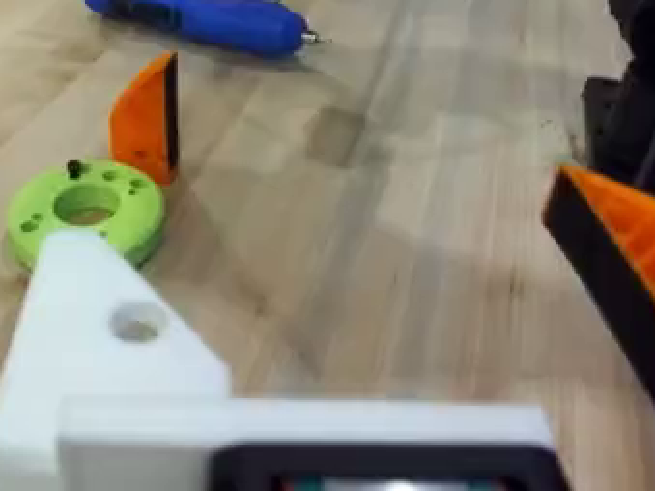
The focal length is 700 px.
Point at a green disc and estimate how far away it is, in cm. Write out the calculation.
Position in the image: (97, 194)
Edge pixels: (7, 217), (162, 211)
Size in the image = √((162 − 7)² + (217 − 211)²) = 155 px
Physical size ≈ 8.6 cm
Distance = focal length × physical size / size in the image = 700 × 8.6 / 155 = 38.8 cm
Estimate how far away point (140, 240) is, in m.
0.383
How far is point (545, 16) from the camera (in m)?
0.677
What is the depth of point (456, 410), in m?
0.106
